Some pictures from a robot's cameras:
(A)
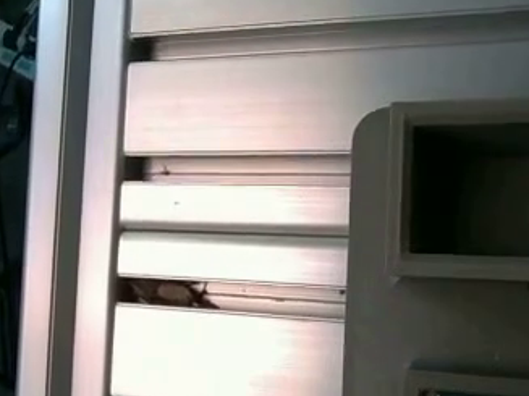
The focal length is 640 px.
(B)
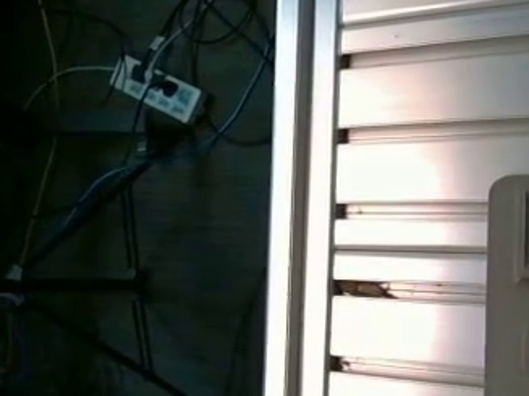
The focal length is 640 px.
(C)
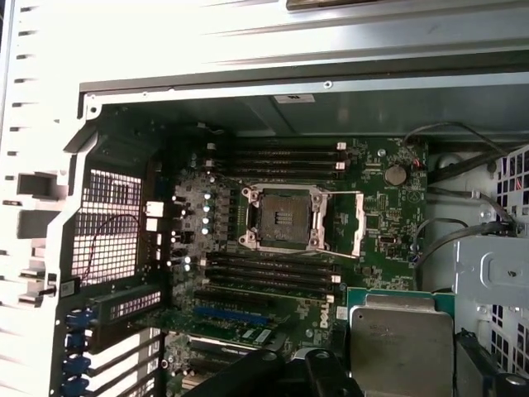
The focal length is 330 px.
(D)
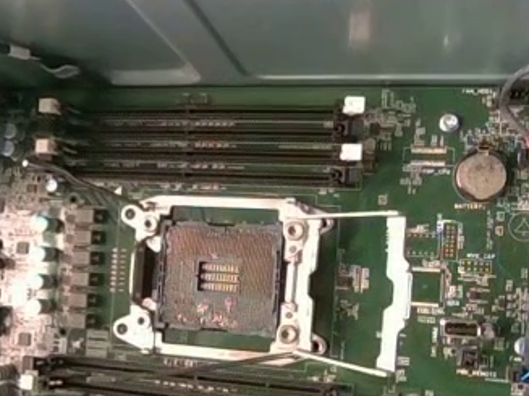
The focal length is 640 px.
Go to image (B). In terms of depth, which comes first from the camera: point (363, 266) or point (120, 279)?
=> point (363, 266)
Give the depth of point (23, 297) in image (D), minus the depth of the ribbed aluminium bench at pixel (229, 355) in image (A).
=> 0.108 m
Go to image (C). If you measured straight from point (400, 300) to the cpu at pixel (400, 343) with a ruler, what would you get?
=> 0.018 m
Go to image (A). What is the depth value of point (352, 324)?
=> 0.173 m
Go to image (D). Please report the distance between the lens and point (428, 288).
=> 0.272 m
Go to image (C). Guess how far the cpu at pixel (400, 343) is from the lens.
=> 0.134 m
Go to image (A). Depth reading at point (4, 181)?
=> 1.218 m
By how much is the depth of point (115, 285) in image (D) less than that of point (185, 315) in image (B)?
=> 0.901 m
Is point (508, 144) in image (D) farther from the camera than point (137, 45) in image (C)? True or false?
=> false
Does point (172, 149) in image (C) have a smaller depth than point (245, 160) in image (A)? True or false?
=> false
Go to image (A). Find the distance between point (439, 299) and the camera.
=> 0.167 m
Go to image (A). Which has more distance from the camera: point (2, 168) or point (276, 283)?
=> point (2, 168)
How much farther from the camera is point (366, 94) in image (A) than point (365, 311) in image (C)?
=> 0.055 m
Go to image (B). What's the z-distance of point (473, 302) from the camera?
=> 0.294 m
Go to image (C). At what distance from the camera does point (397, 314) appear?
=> 0.136 m
